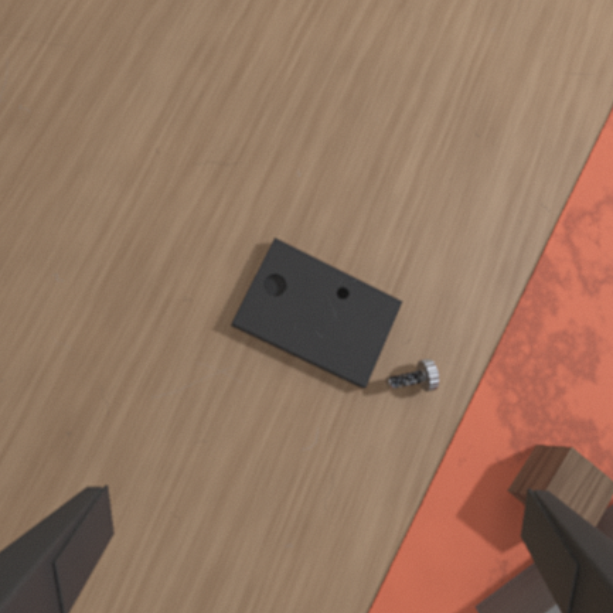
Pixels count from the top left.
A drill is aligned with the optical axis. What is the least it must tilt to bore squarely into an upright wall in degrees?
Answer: 75 degrees
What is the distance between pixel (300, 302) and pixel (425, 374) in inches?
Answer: 3 in
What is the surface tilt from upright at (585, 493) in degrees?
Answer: 90 degrees
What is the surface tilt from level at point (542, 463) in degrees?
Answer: 90 degrees
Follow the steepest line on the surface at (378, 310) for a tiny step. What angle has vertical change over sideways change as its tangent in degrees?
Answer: 0 degrees
